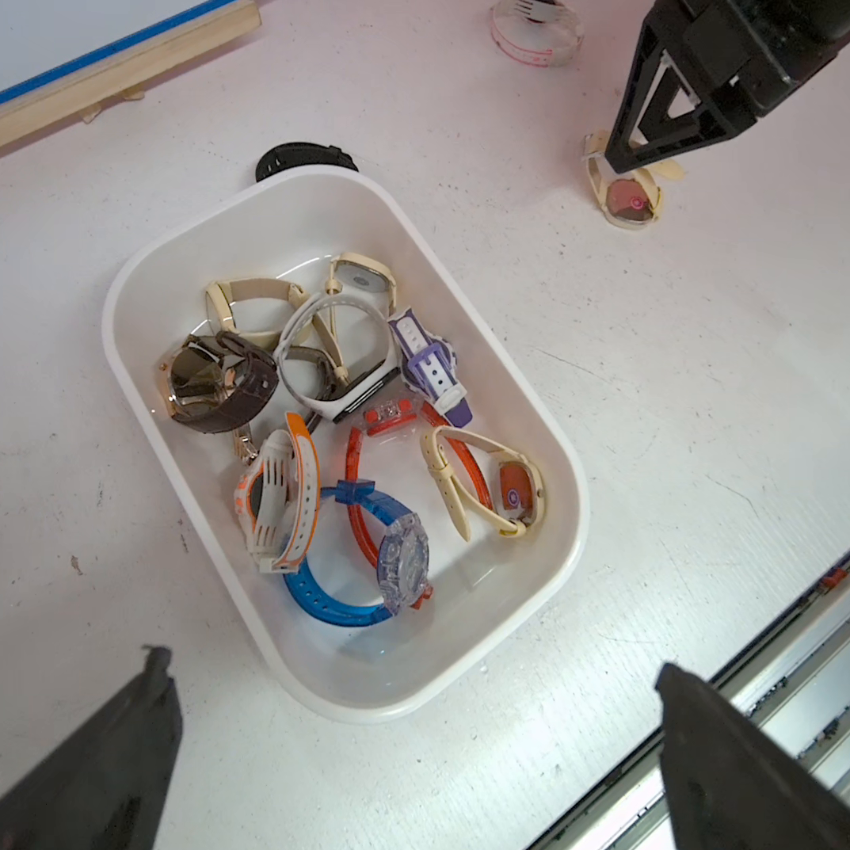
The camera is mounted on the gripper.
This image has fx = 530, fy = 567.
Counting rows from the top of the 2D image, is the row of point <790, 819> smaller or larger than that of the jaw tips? larger
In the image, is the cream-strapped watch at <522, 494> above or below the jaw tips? above
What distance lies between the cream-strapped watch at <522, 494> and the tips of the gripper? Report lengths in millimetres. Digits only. 202
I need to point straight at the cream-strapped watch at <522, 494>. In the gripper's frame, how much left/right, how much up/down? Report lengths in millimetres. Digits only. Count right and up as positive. 60, -83
